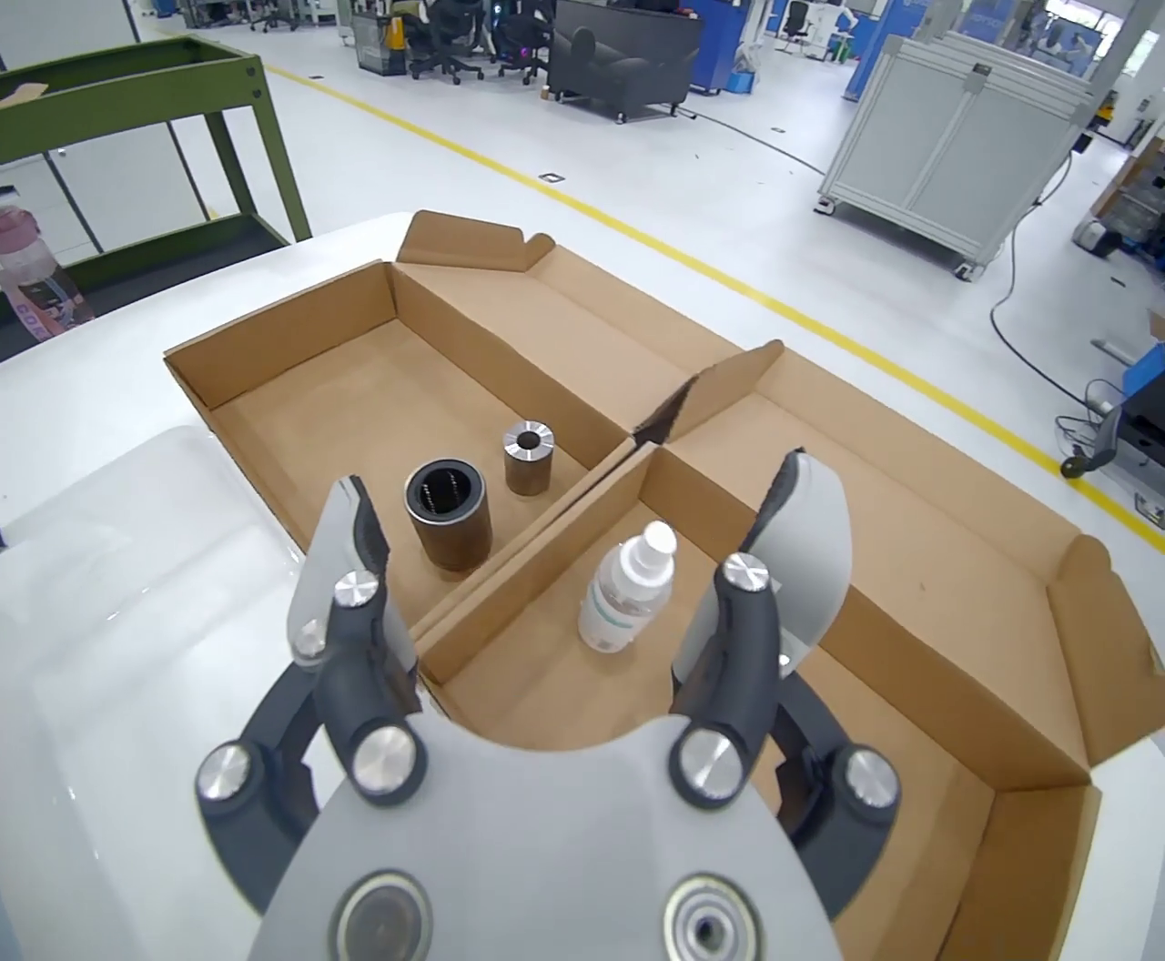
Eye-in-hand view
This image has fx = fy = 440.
Relative to the camera, what is the 3D location of the short metal bushing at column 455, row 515? Give three values in centimetres along the axes x right, y down, z forward.

[-6.4, 3.4, 26.8]

so where's the white bottle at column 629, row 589 relative to the camera? x, y, z please, in centimetres, axes x right, y down, z forward.

[3.3, 6.2, 20.8]

